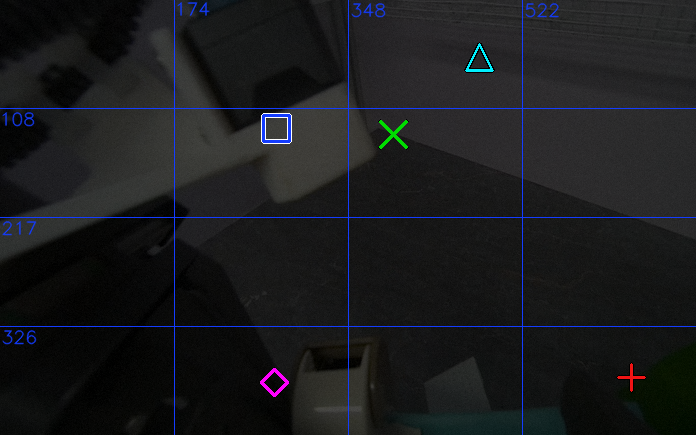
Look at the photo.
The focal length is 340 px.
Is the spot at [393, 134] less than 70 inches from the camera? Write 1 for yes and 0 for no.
1
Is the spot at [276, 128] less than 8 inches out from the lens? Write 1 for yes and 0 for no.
1
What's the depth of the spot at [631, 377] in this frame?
12.2 inches
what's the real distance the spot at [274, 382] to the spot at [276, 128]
3.3 inches
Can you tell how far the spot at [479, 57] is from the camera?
19.9 inches
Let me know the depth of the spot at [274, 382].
4.9 inches
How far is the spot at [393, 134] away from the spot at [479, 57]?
10.3 inches
